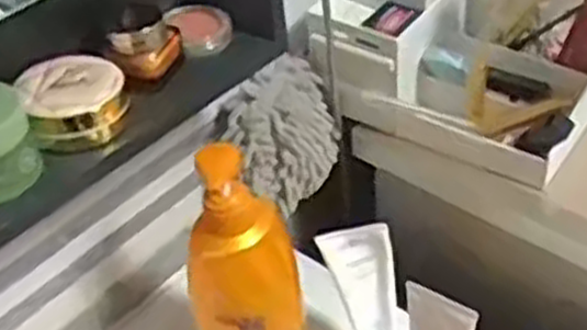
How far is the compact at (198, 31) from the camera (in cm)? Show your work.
Endpoints: (163, 20), (231, 20)
True span ≈ 5.1 cm
Span in the image = 231 − 163 = 68 px
Focal length ≈ 870 px
Depth = focal length × true span ÷ span in the image = 870 × 5.1 ÷ 68 = 65.2 cm
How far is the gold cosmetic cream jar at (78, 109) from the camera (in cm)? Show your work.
Endpoints: (23, 103), (129, 103)
True span ≈ 7.2 cm
Span in the image = 129 − 23 = 106 px
Depth = focal length × true span ÷ span in the image = 870 × 7.2 ÷ 106 = 59.1 cm
